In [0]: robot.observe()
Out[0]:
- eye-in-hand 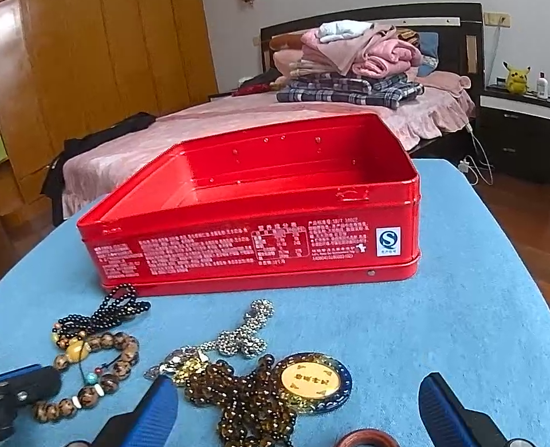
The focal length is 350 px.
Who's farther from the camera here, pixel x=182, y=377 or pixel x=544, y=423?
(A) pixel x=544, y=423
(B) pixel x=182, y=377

(B)

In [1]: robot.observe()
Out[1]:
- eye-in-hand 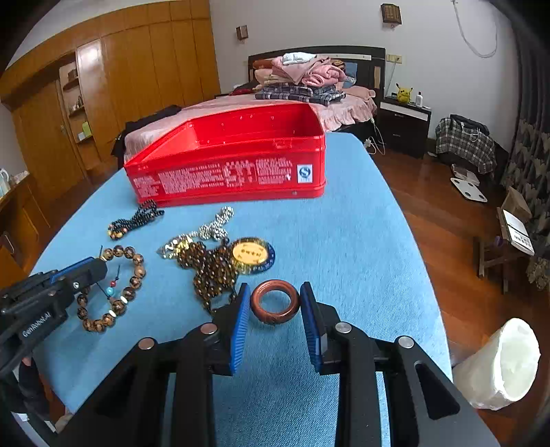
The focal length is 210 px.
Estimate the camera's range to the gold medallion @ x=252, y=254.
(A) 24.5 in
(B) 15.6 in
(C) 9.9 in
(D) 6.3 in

(D)

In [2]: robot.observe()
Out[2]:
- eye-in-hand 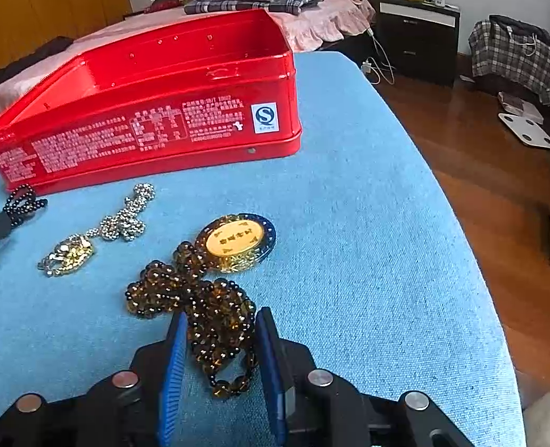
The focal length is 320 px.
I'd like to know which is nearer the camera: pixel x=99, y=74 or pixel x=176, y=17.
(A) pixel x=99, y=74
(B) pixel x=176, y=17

(A)

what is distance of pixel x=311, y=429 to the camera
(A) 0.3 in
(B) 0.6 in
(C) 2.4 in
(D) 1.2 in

(C)

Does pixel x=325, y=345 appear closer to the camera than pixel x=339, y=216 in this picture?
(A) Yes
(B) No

(A)

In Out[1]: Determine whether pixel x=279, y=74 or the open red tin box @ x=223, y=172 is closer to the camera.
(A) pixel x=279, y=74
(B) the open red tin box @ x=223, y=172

(B)

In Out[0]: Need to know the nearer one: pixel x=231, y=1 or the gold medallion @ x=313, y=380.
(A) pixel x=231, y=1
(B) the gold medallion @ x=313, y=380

(B)

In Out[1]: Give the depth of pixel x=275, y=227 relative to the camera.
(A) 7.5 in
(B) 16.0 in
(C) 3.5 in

(A)

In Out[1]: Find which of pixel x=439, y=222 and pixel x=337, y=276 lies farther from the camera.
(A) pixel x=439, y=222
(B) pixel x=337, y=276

(A)

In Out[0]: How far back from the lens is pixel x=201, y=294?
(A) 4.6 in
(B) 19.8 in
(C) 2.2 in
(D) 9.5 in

(D)

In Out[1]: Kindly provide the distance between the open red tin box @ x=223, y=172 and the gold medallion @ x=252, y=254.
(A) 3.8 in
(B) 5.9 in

(A)

